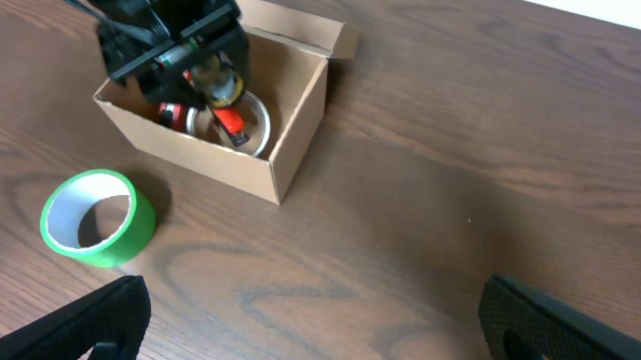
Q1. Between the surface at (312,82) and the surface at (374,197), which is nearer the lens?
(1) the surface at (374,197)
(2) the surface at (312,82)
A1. (2)

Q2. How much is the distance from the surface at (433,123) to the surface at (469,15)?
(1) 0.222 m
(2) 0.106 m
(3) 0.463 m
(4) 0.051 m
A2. (1)

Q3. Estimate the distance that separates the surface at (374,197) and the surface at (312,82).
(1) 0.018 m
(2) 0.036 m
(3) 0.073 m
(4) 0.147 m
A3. (4)

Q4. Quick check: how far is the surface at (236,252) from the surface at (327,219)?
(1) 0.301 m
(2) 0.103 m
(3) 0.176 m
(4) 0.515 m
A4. (2)

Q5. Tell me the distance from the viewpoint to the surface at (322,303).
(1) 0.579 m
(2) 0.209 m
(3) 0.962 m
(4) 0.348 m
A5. (4)

